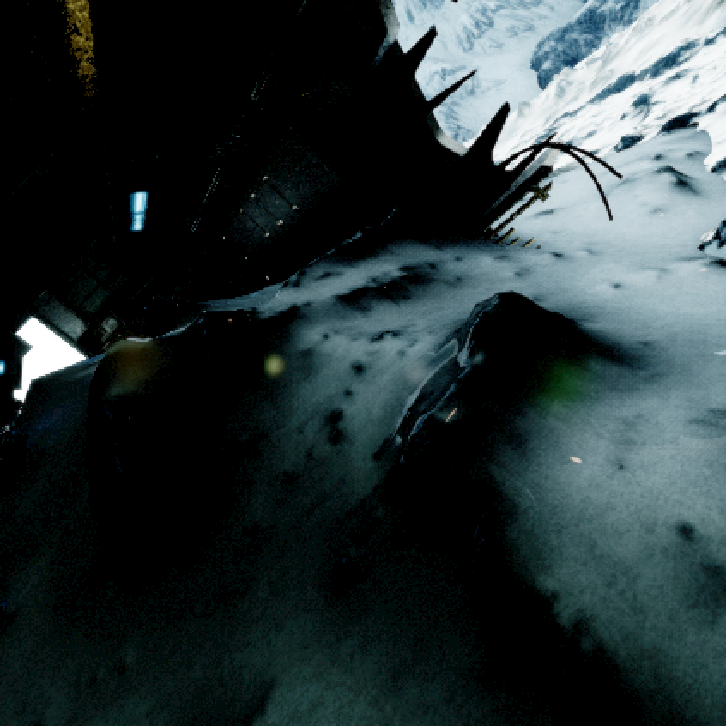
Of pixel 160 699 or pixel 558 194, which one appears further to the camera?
pixel 558 194

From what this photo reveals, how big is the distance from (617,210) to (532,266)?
3.96 ft

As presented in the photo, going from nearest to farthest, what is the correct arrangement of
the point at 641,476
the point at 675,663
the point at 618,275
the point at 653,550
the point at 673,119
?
1. the point at 675,663
2. the point at 653,550
3. the point at 641,476
4. the point at 618,275
5. the point at 673,119

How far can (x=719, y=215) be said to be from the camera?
12.6 ft

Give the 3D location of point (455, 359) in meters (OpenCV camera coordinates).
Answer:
(0.34, -0.01, 2.05)

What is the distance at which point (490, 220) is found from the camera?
3744 millimetres

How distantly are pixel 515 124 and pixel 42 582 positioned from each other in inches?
680

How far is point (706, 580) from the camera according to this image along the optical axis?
1332 millimetres

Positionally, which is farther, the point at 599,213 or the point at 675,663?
the point at 599,213

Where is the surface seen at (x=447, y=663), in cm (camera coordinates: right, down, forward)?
(22, 81, 148)

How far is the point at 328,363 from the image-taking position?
2.50m

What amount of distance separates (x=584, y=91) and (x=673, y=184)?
413 inches

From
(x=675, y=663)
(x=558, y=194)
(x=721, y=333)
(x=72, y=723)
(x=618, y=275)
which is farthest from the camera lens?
(x=558, y=194)

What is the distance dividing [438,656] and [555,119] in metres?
14.3

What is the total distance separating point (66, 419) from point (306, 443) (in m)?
2.54

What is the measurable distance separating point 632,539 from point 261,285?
249 inches

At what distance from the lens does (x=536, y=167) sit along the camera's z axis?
3.37 meters

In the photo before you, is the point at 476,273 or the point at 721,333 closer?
the point at 721,333

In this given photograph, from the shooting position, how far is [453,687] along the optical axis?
4.73ft

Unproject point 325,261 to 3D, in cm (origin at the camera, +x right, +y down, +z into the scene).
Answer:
(-23, -60, 328)

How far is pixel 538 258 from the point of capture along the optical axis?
357 cm

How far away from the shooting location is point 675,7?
39.8 feet

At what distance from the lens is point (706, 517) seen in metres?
1.43
